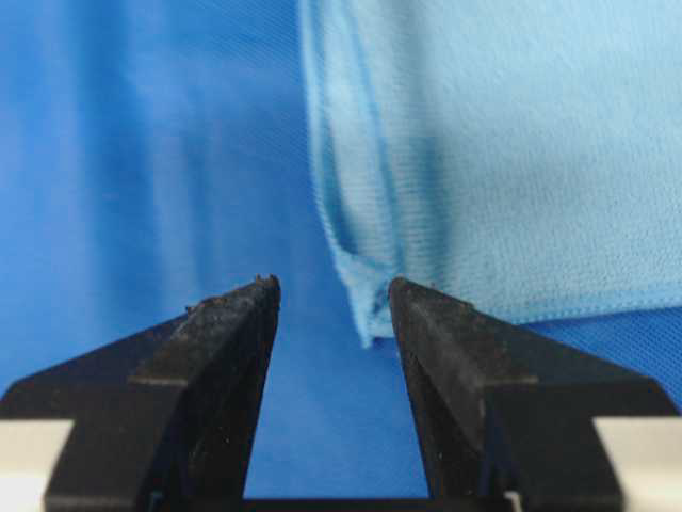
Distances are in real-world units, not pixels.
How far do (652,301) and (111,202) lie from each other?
6.99 inches

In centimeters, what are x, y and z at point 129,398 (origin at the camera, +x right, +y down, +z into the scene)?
(-2.5, 1.6, 8.3)

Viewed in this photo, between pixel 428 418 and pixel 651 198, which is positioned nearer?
pixel 428 418

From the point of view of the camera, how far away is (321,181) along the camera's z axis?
8.86 inches

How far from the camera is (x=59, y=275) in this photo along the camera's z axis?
0.234m

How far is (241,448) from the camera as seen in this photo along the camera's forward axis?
131mm

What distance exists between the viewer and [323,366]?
0.222 m

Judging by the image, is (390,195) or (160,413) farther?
(390,195)

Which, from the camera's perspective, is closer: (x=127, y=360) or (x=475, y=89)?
(x=127, y=360)

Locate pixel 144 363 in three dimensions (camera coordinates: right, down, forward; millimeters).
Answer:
(-27, 13, 96)

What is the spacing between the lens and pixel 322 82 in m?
0.228

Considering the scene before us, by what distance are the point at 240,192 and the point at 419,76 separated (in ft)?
0.227

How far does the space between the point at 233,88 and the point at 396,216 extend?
0.071 meters

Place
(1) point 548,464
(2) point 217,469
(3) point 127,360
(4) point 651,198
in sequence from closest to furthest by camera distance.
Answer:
(1) point 548,464
(3) point 127,360
(2) point 217,469
(4) point 651,198

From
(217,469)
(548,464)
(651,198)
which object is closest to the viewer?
(548,464)

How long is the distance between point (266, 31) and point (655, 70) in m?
0.126

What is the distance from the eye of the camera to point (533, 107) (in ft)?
0.716

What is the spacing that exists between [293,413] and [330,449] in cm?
1.6

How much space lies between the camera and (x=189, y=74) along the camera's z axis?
0.236 metres

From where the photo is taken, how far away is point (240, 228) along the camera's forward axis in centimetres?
22.9

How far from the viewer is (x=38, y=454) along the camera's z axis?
0.253 ft

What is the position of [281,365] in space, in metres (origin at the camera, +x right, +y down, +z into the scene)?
(-0.018, 0.032, 0.223)

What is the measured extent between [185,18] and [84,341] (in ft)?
0.379
